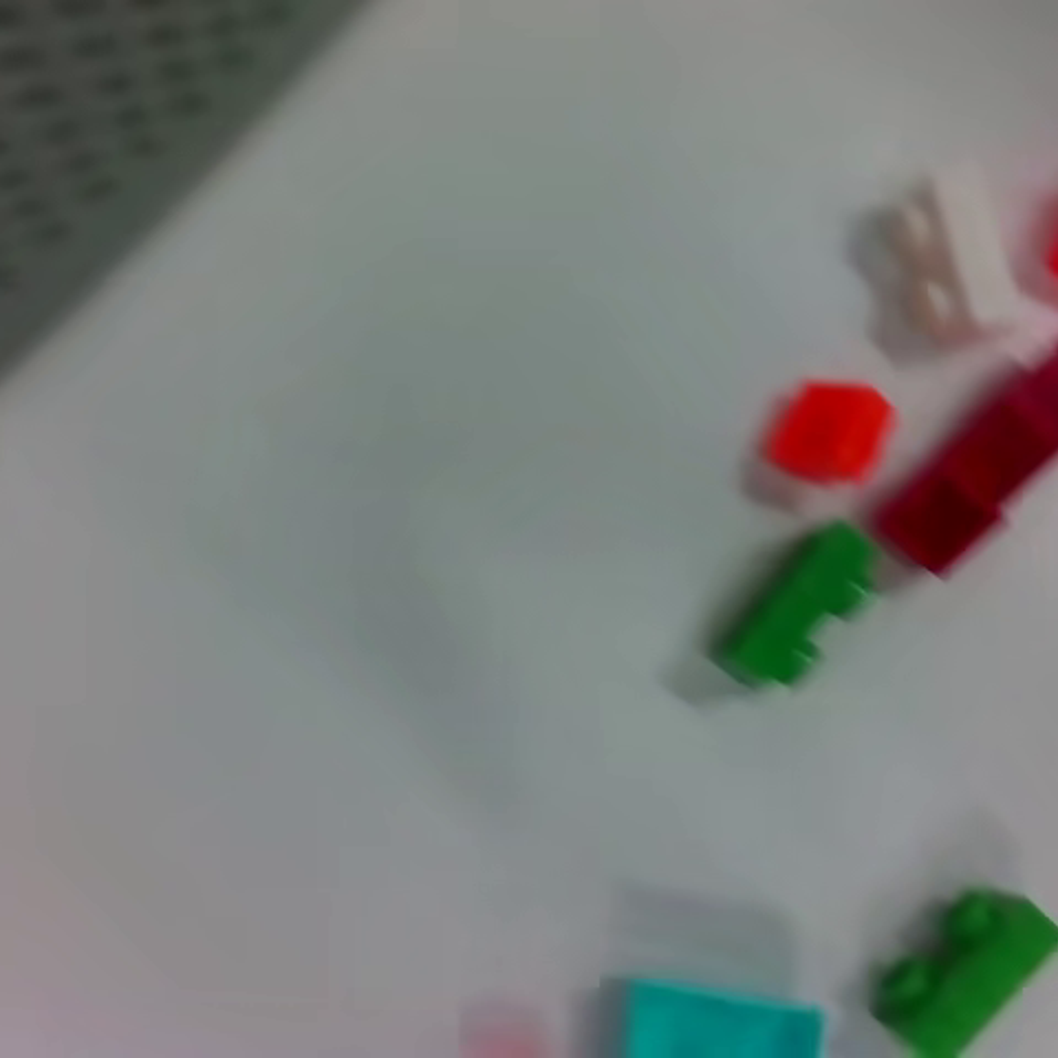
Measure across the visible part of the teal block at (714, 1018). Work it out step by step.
True size ≈ 3.5 cm
Edge pixels: (620, 1018), (823, 1018)
Apparent size = 823 − 620 = 203 px
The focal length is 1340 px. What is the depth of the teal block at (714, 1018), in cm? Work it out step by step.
Distance = focal length × true size ÷ apparent size = 1340 × 3.5 ÷ 203 = 23.1 cm
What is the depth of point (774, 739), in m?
0.243
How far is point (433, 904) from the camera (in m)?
0.237
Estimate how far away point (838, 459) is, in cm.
23.8
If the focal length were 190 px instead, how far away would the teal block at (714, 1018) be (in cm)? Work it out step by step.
Distance = focal length × true size ÷ apparent size = 190 × 3.5 ÷ 203 = 3.3 cm
